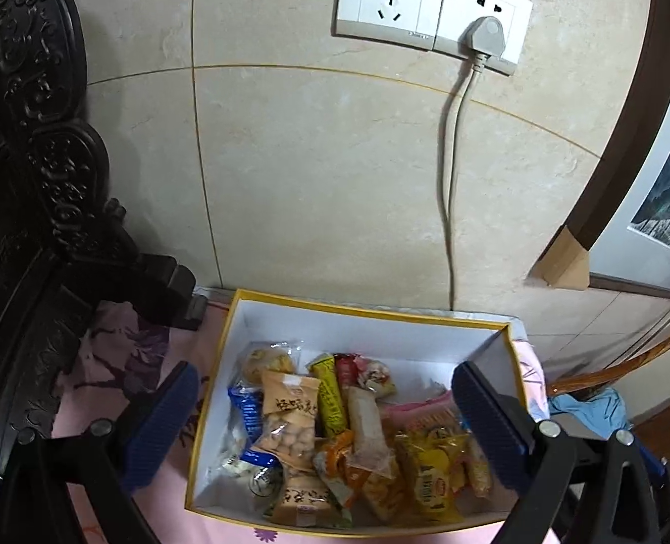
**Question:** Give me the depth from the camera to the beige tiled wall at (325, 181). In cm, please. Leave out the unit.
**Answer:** 32.2

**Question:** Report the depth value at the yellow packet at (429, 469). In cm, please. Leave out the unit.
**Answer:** 24.4

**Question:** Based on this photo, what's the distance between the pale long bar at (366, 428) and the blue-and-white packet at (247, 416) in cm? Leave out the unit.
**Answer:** 11.7

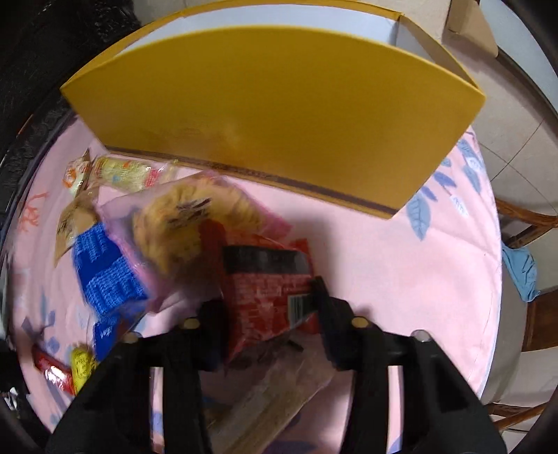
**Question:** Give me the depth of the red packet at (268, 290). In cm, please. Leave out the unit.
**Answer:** 9.1

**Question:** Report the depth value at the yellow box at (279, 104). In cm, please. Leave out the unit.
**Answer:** 8.8

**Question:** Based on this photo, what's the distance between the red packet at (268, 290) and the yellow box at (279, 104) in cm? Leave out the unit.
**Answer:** 8.4

